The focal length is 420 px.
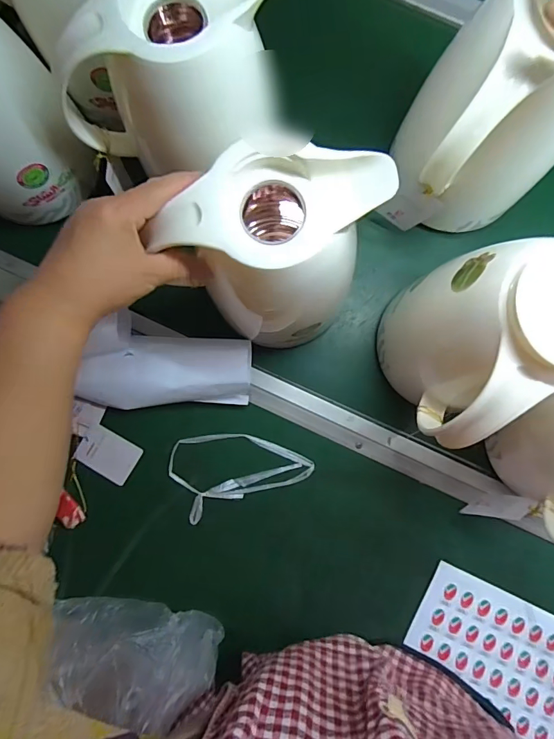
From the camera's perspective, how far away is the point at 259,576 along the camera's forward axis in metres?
0.50

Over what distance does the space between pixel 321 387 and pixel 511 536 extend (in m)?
0.28

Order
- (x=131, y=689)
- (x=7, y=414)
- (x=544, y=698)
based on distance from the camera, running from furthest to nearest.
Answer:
(x=544, y=698) → (x=131, y=689) → (x=7, y=414)

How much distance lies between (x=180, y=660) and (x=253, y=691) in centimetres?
18.1

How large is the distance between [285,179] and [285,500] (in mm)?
356

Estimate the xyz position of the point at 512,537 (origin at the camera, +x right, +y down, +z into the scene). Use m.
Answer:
(0.279, 0.199, 0.503)

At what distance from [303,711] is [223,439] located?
29.1cm

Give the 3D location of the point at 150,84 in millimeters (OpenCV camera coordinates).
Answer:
(-97, -218, 325)

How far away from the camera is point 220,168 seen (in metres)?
0.30

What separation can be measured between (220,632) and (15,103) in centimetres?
58.8

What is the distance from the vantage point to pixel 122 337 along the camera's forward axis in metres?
0.48

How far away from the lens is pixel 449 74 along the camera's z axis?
1.283 ft

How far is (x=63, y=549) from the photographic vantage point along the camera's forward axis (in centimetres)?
49.7

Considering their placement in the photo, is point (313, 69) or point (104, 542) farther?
point (313, 69)

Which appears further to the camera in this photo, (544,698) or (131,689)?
(544,698)

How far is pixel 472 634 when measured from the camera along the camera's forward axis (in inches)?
19.87

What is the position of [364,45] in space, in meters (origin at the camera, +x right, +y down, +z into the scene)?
(0.114, -0.424, 0.557)

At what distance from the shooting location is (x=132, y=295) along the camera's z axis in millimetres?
309

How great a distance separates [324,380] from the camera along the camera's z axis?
53.7 cm

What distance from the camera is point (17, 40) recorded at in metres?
0.41

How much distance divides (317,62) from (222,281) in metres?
0.41

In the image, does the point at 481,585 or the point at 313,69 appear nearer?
the point at 481,585

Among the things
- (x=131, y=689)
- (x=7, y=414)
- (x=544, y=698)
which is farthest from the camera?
(x=544, y=698)
